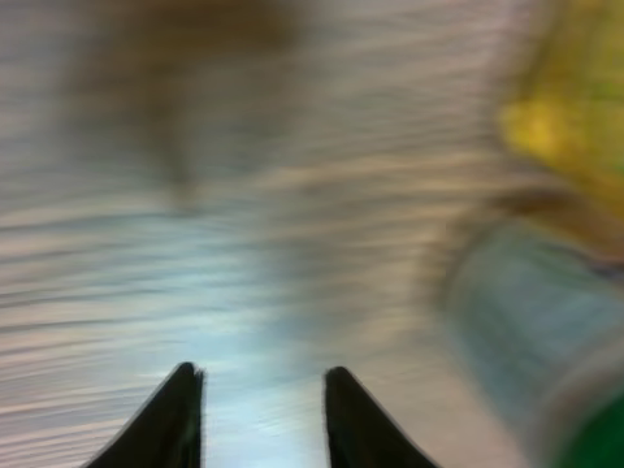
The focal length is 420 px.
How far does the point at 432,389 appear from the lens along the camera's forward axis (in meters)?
0.191

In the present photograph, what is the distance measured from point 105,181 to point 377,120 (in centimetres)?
7.4

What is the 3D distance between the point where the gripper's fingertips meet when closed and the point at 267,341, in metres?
0.055

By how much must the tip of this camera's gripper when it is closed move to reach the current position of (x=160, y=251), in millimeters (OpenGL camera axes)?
(-35, 29, -24)

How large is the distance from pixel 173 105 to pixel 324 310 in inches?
3.32

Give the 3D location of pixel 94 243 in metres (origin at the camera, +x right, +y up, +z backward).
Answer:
(-0.060, -0.003, -0.112)

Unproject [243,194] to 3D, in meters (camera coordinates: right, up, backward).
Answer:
(-0.019, 0.011, -0.117)

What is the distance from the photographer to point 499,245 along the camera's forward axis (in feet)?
0.471

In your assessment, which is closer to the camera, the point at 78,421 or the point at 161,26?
the point at 161,26

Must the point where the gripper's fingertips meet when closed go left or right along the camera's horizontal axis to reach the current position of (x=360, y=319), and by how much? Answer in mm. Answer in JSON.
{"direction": "right", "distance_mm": 26}

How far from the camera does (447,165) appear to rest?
131mm

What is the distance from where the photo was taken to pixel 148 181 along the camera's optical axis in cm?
10.7

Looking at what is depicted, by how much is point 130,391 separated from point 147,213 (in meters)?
0.073

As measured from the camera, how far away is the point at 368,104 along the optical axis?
0.373 feet

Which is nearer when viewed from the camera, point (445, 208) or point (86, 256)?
point (86, 256)

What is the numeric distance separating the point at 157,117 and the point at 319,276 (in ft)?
0.231

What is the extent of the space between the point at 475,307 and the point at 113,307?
0.116 meters

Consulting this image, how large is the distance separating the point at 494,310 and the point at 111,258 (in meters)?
0.118

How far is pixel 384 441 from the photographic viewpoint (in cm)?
6.5

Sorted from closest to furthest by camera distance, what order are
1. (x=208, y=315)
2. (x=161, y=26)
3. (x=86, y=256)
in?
(x=161, y=26) → (x=86, y=256) → (x=208, y=315)

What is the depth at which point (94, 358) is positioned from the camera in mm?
132

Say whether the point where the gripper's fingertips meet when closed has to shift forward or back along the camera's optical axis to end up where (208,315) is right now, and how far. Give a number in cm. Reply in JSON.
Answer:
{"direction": "forward", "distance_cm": 4.1}

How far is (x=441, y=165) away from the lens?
130 millimetres

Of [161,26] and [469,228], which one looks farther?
[469,228]

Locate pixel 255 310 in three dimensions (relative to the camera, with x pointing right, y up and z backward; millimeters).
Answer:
(-19, -25, -140)

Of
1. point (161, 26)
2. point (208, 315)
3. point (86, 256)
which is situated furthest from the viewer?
point (208, 315)

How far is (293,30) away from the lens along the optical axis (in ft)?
0.323
